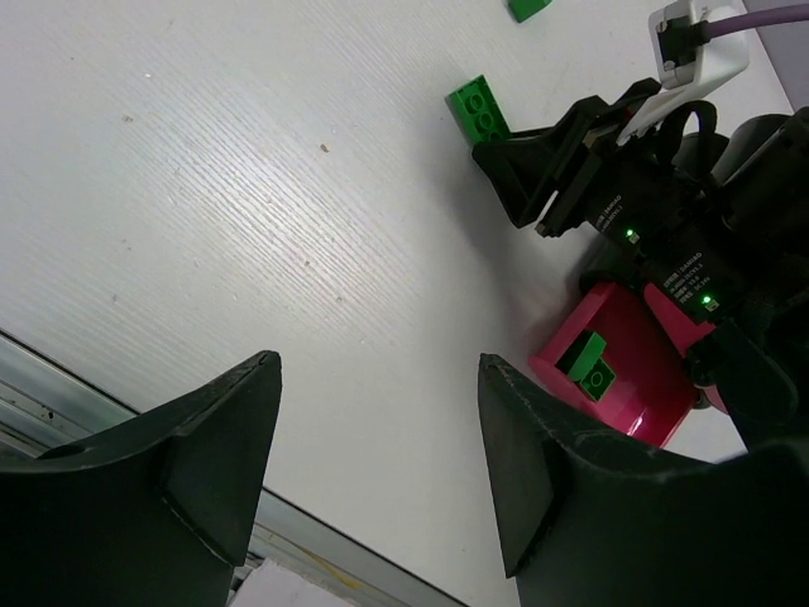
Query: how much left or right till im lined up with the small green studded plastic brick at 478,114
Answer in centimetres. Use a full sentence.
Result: The sideways correction needed to align the end effector with the small green studded plastic brick at 478,114 is 6.9 cm right.
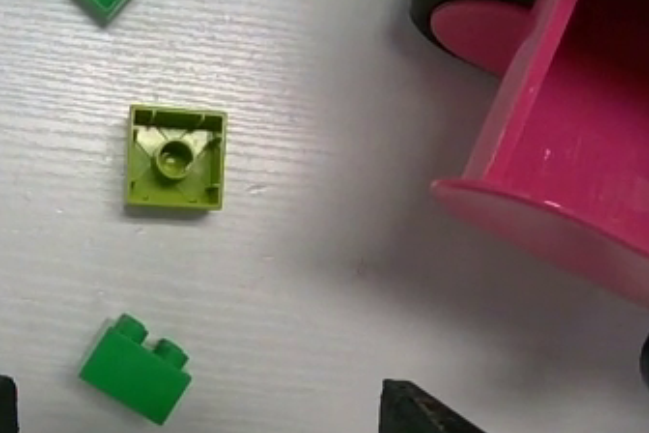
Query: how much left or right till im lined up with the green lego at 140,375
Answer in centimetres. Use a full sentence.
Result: The sideways correction needed to align the end effector with the green lego at 140,375 is 2.1 cm left.
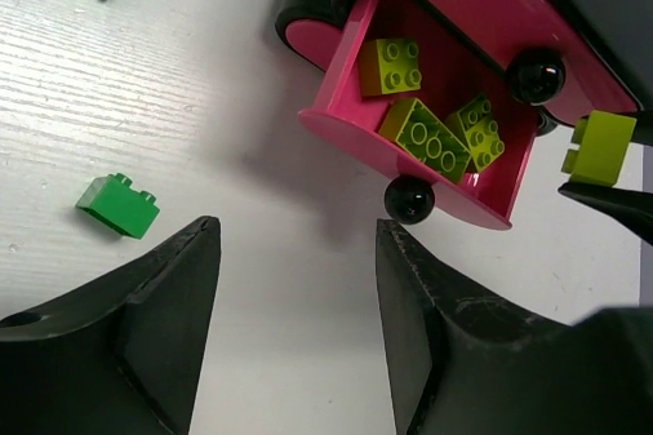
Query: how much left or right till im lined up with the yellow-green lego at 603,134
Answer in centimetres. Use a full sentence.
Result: The sideways correction needed to align the end effector with the yellow-green lego at 603,134 is 14.1 cm right.
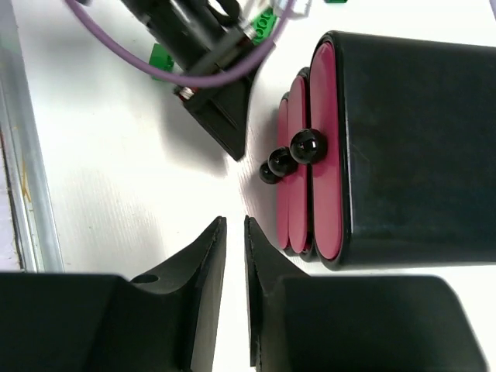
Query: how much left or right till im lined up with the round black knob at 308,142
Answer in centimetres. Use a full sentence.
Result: The sideways correction needed to align the end effector with the round black knob at 308,142 is 5.3 cm right.
